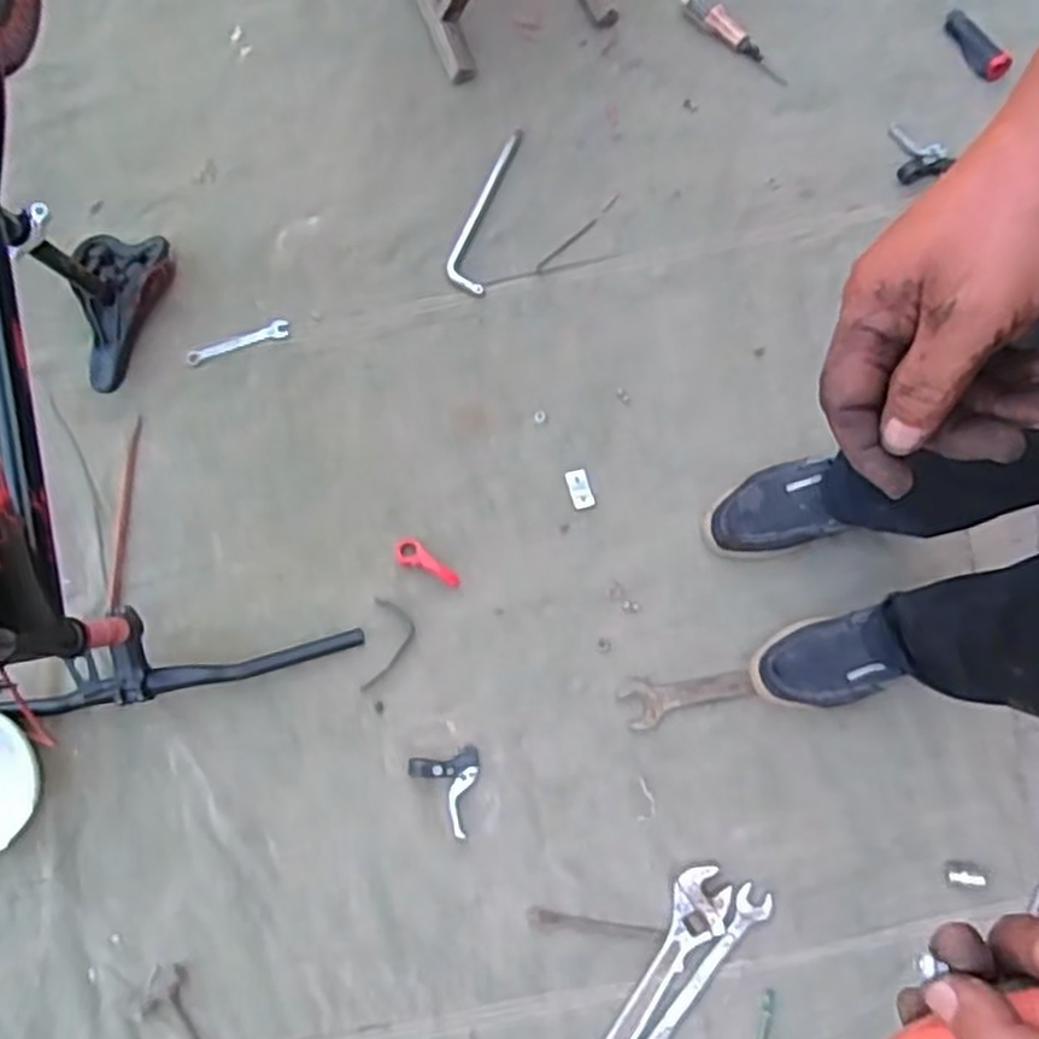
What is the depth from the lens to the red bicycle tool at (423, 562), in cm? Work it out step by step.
Edges: (394, 549), (459, 578)
Actual size across the line of sight ≈ 9.1 cm
Size in pixels = sqrt((459 - 394)^2 + (578 - 549)^2) = 71 px
Focal length ≈ 870 px
Distance from the camera = focal length * actual size / size in pixels = 870 * 9.1 / 71 = 111.5 cm
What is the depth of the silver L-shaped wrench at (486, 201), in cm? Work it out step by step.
Edges: (514, 130), (474, 297)
Actual size across the line of sight ≈ 23.9 cm
Size in pixels = sqrt((514 - 474)^2 + (297 - 130)^2) = 172 px
Distance from the camera = focal length * actual size / size in pixels = 870 * 23.9 / 172 = 120.9 cm
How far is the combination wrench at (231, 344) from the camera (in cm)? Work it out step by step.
Edges: (185, 359), (290, 326)
Actual size across the line of sight ≈ 15.1 cm
Size in pixels = sqrt((290 - 185)^2 + (359 - 326)^2) = 110 px
Distance from the camera = focal length * actual size / size in pixels = 870 * 15.1 / 110 = 119.4 cm
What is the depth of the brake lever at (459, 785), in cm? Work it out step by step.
Edges: (463, 746), (463, 840)
Actual size across the line of sight ≈ 11.3 cm
Size in pixels = 840 - 746 = 94 px
Distance from the camera = focal length * actual size / size in pixels = 870 * 11.3 / 94 = 104.6 cm
